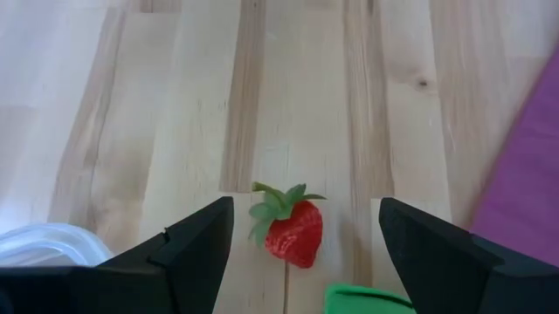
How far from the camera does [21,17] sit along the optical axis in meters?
0.214

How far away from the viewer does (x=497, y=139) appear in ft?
0.557

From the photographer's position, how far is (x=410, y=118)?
0.580 feet

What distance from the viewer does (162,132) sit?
182mm

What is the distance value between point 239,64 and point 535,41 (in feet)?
0.655

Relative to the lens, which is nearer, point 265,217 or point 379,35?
point 265,217

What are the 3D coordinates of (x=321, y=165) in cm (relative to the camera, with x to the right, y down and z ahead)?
(2.4, 0.3, 17.1)

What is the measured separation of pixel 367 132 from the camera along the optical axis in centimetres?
17.5

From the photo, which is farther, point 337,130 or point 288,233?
point 337,130

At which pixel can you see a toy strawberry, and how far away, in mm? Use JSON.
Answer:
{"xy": [294, 233], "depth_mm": 133}

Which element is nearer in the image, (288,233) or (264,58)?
(288,233)

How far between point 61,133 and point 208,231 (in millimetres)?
169

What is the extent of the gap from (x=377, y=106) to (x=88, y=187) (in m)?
0.188

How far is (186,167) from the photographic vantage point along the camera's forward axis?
0.175m

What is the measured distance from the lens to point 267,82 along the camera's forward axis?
188mm

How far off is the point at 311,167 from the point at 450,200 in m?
0.082

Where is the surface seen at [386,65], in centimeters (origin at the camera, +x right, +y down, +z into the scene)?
(7.0, -6.3, 18.8)

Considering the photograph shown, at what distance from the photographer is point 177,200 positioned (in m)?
0.169
